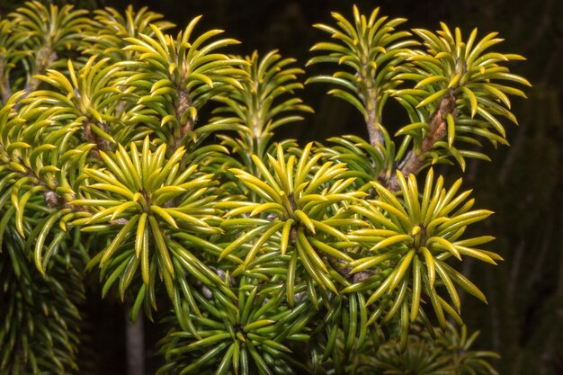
What's the 3D distance the twig near x=427, y=142 to the foliage rosette near x=146, y=216? approximately 81 mm
What's the 3D distance the spot at pixel x=444, y=105 to the spot at pixel x=66, y=100? approximately 102 mm
What's the 3D distance the spot at pixel x=372, y=83 to the spot at pixel x=368, y=174? approximately 27 mm
The foliage rosette near x=146, y=216 and the twig near x=427, y=142: which one is nearer to the camera? the foliage rosette
So how far away from us is the spot at pixel x=66, y=100 in this picture? approximately 227 mm
From where this photo was taken, how far away is the spot at pixel x=372, y=83? approximately 248 mm
